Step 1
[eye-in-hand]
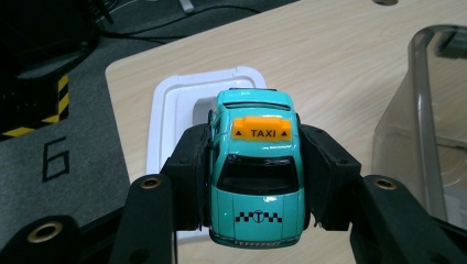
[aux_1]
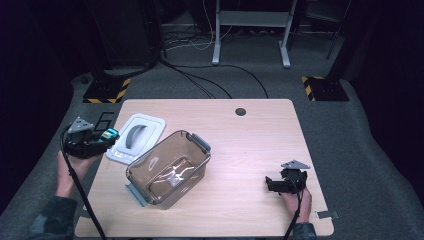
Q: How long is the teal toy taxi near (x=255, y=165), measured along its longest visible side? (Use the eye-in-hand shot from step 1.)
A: Somewhere around 69 mm.
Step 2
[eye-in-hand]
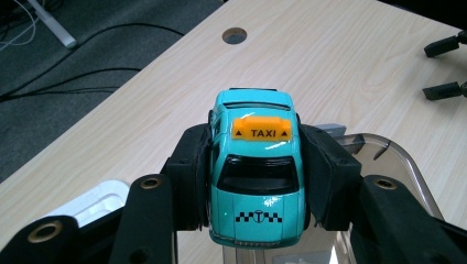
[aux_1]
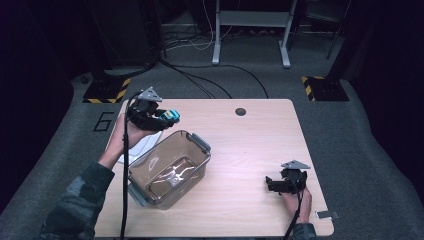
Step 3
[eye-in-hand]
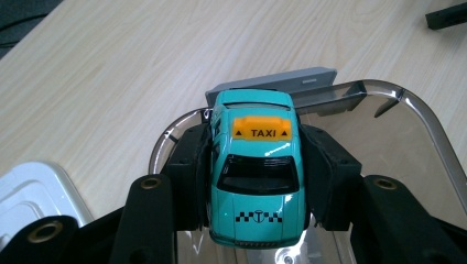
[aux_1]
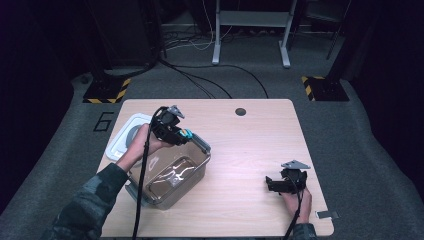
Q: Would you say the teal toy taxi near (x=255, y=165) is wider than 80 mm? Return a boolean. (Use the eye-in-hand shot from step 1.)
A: False
